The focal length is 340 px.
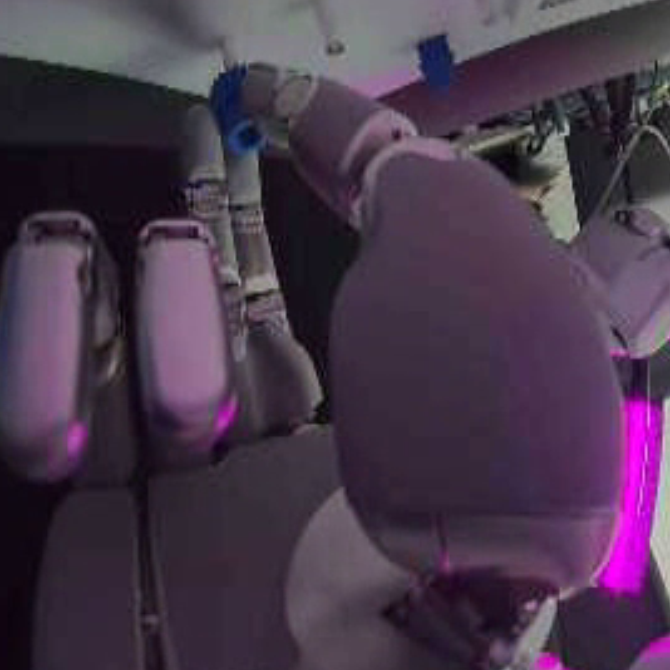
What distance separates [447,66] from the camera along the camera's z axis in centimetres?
15.9

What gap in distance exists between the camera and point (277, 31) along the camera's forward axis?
113 mm

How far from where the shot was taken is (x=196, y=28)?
0.09 meters

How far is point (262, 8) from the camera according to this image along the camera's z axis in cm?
9.6

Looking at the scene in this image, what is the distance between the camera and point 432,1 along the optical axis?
118 millimetres

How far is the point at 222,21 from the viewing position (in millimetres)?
94

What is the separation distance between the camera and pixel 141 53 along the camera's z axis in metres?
0.09

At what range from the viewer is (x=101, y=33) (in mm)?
74

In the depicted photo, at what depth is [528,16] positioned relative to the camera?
138 millimetres
